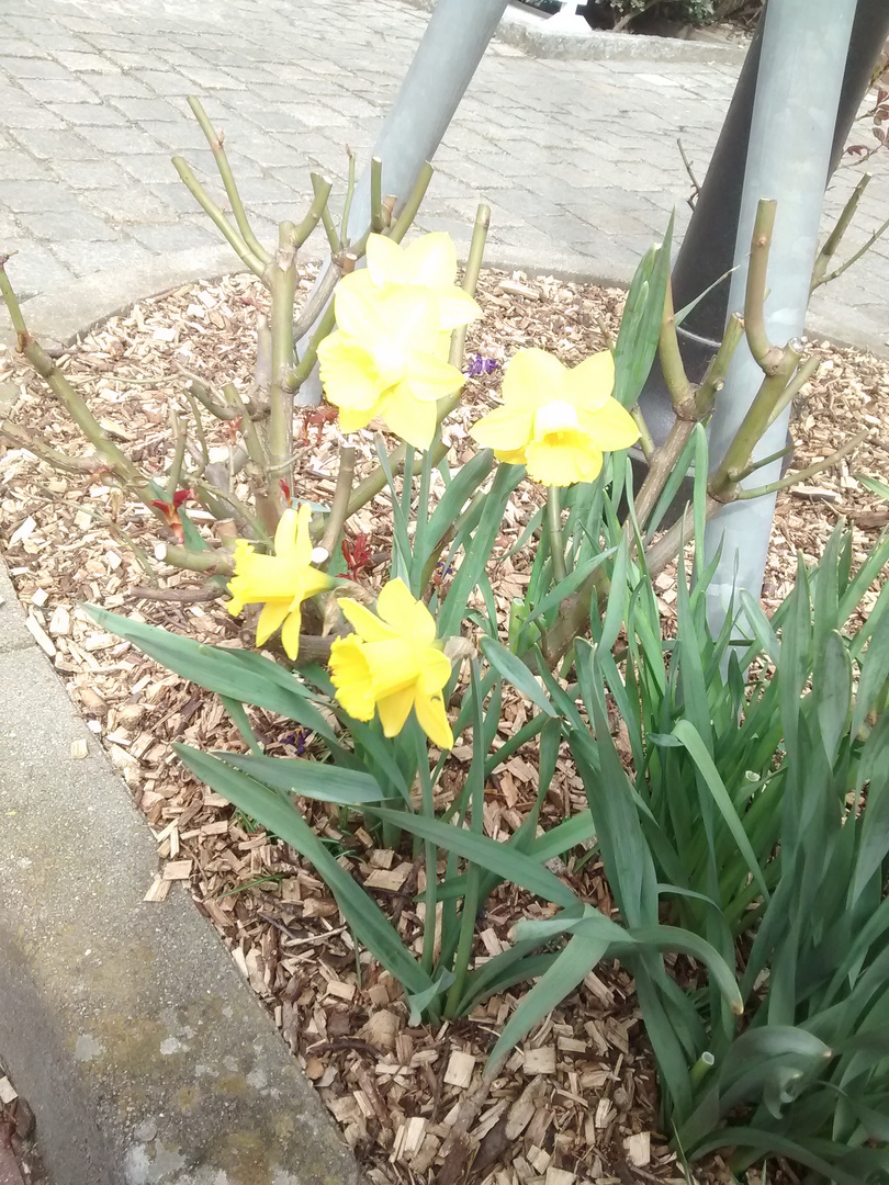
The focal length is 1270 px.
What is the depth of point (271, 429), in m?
0.900
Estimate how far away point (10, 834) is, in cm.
96.3
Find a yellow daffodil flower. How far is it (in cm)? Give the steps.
Pixel: (393, 665)
Edge pixels: (356, 601), (440, 748)
Span in pixels = √((440 - 356)² + (748 - 601)²) = 169 px
Actual span ≈ 9.0 cm
Distance from the camera = focal length × actual span / span in pixels = 1270 × 9.0 / 169 = 67.6 cm
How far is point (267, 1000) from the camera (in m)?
0.900
